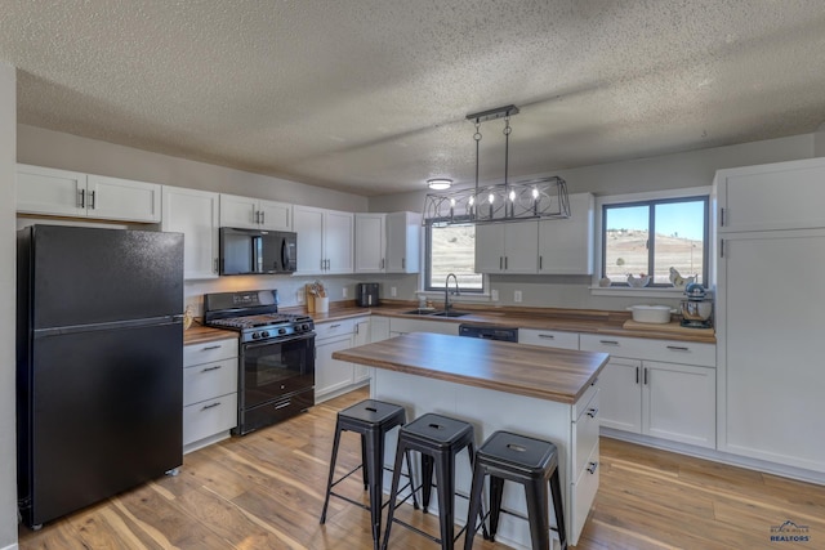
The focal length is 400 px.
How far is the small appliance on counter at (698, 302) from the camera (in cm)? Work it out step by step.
Endpoints: (696, 282), (696, 327)
Real size ~ 35.3 cm
Apparent size = 327 - 282 = 45 px
Distance = focal length * real size / apparent size = 400 * 35.3 / 45 = 313.8 cm
